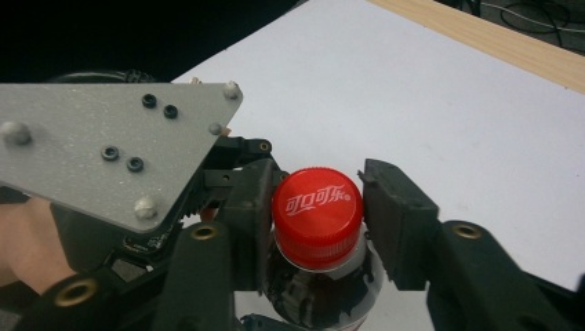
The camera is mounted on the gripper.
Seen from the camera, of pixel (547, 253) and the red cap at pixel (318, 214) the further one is pixel (547, 253).
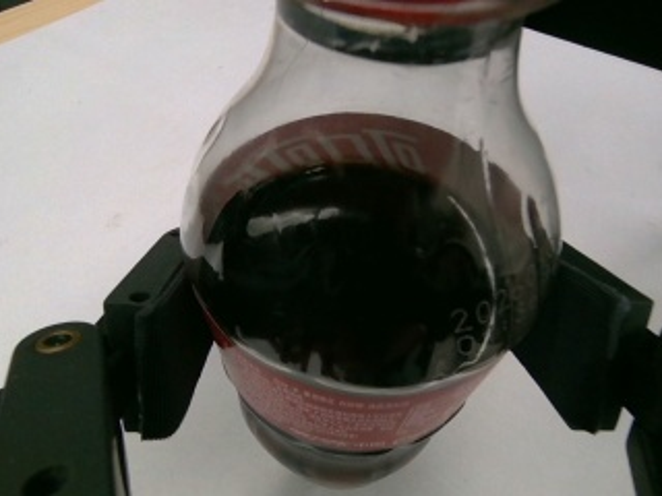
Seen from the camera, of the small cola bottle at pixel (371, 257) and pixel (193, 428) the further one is pixel (193, 428).
